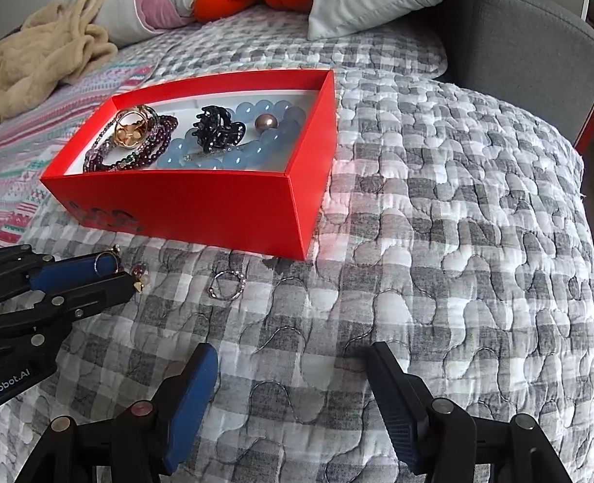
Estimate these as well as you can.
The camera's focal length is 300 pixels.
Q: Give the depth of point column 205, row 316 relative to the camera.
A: Approximately 13.8 centimeters.
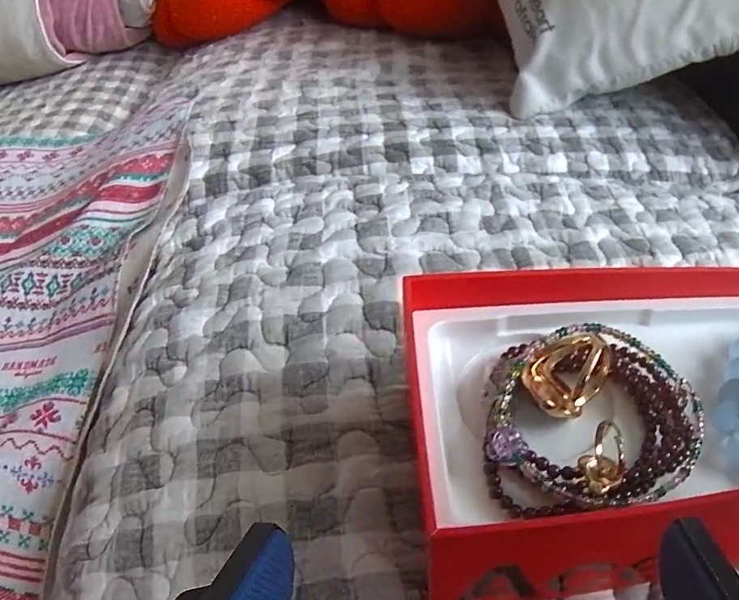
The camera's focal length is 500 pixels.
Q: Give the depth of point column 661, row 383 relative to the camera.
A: Approximately 16.8 centimeters.
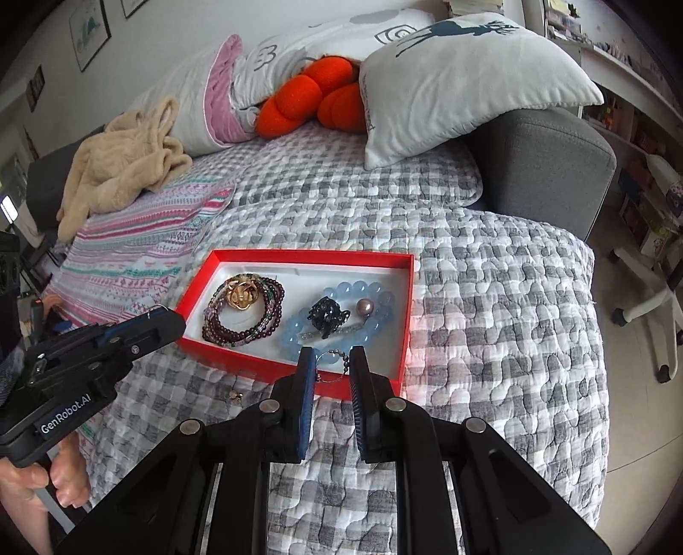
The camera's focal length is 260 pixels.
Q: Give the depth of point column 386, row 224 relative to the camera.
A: Approximately 28.8 centimeters.
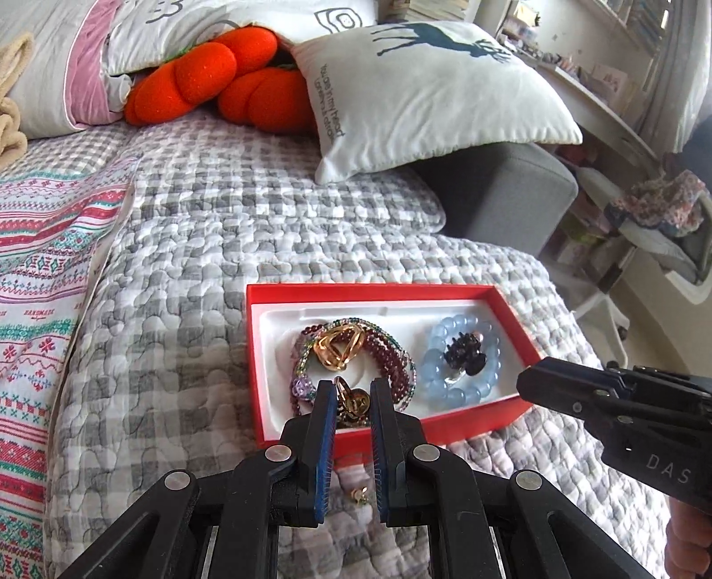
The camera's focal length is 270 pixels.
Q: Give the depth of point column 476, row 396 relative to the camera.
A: Approximately 17.6 centimeters.
